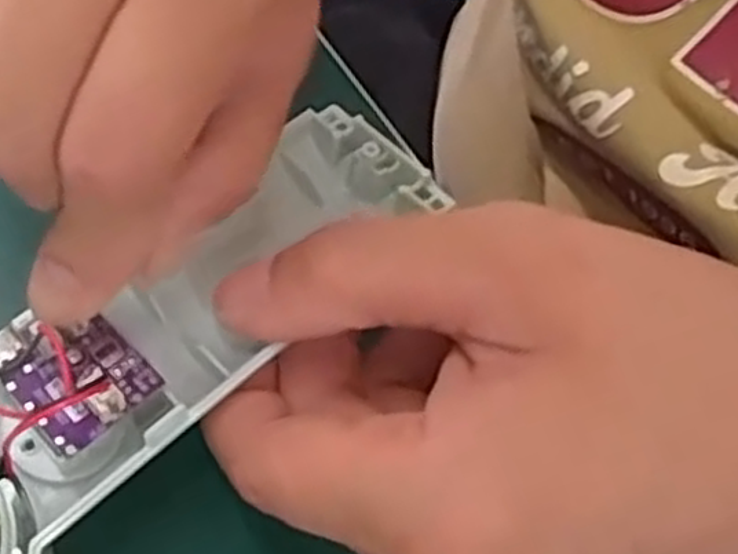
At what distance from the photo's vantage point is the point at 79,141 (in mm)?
153

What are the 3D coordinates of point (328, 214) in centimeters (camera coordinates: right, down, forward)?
(-1.1, -1.5, 23.0)

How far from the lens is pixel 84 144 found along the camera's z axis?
0.501ft

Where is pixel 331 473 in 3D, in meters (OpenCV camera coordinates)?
(-0.008, 0.034, 0.166)

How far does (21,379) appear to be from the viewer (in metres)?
0.183

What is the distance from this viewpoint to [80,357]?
187 millimetres

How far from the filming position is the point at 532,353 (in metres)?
0.172

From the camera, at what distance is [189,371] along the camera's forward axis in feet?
0.657

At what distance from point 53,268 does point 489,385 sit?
0.274 feet

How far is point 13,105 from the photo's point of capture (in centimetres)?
15.2

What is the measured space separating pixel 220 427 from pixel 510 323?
60mm

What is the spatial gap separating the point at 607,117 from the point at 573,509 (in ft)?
0.411

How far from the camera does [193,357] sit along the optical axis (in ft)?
0.662

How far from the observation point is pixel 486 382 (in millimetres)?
169

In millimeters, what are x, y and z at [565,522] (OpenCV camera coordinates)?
(30, 39, 157)

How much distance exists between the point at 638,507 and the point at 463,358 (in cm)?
3.9

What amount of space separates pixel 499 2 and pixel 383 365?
0.158 meters
